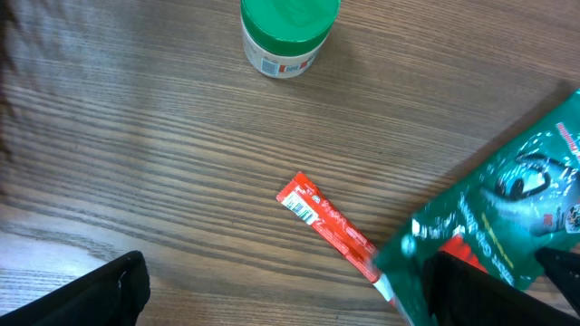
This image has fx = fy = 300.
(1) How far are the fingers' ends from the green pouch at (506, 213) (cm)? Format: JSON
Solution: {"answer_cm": 28.3}
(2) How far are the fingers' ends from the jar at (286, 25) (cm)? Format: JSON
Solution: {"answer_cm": 15.4}
